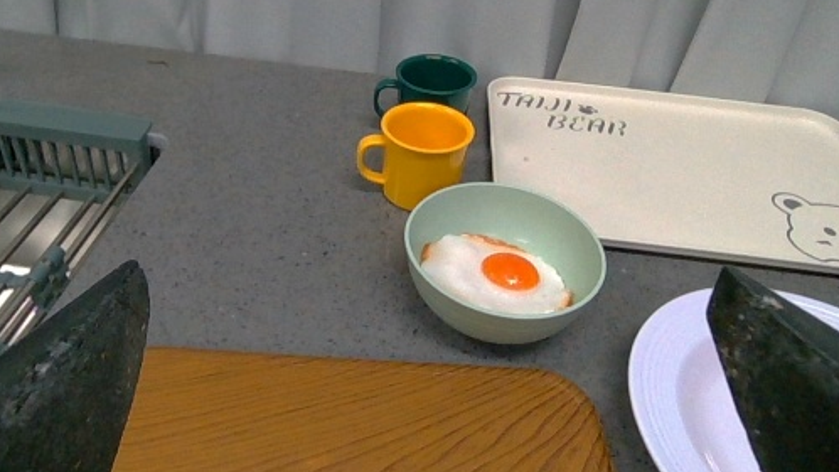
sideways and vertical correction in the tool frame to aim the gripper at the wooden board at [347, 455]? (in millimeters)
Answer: Left 17 mm and down 250 mm
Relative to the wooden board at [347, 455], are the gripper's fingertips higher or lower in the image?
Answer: Higher
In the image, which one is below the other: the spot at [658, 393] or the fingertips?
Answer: The spot at [658, 393]
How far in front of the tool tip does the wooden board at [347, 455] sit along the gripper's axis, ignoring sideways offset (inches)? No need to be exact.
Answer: Approximately 6 in
